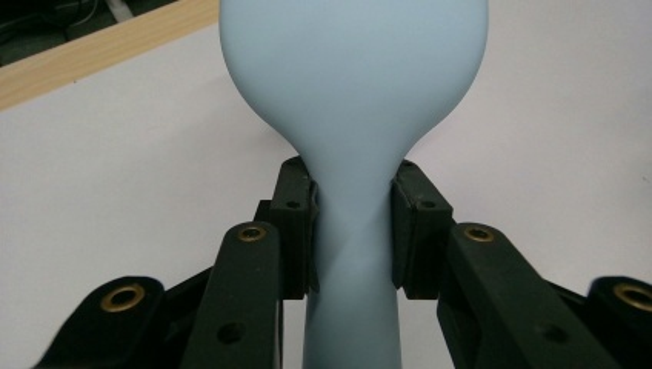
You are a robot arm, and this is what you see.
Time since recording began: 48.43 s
Is the surface at (209, 19) nearer the camera than the surface at (137, 159), or is it the reverse?
=> The surface at (137, 159)
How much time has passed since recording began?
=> 48.43 seconds have passed since recording began.
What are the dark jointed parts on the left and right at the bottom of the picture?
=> Gripper fingers
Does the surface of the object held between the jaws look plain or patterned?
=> It looks plain and smooth, with no printed pattern.
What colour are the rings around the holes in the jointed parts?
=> Brass or gold
Which is more close to camera, the surface at (220, 125) or the pale blue hairbrush at pixel (354, 93)?
=> The pale blue hairbrush at pixel (354, 93)
